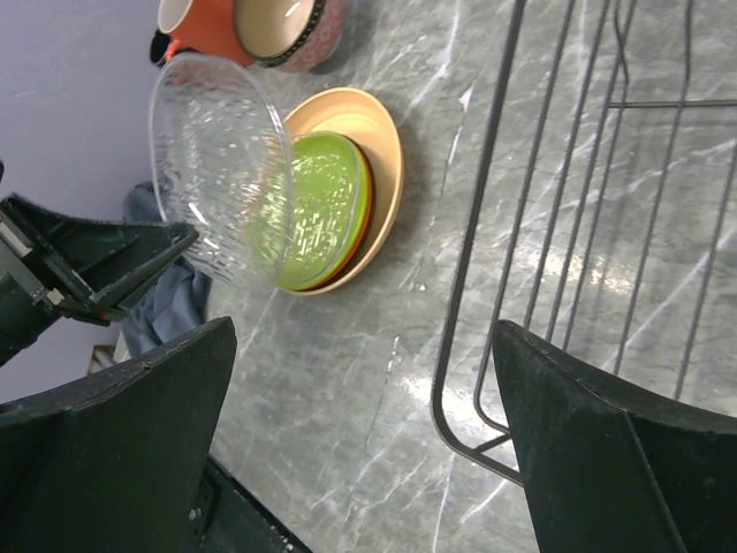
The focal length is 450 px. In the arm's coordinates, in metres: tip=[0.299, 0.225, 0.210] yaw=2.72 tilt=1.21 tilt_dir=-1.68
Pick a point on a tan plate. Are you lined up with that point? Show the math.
Tan plate: pixel (374, 161)
Spot straight below the gripper: (558, 353)
Offset right in the picture ≈ -0.137 m
Offset up in the picture ≈ 0.172 m
Picture right, in the arm's axes = (cos(yaw), sin(yaw)) = (cos(2.72), sin(2.72)) = (-0.912, 0.409)
Picture up, in the arm's axes = (-sin(yaw), cos(yaw)) = (-0.409, -0.912)
Move = offset right × picture right + offset up × picture up = -0.137 × (-0.912, 0.409) + 0.172 × (-0.409, -0.912) = (0.055, -0.213) m
New position = tip + move = (0.299, 0.225) + (0.055, -0.213) = (0.354, 0.012) m
Length of the move = √(0.055² + (-0.213)²) = 0.220 m
Lined up (within 0.02 m)? 0.220 ≥ 0.02, so no
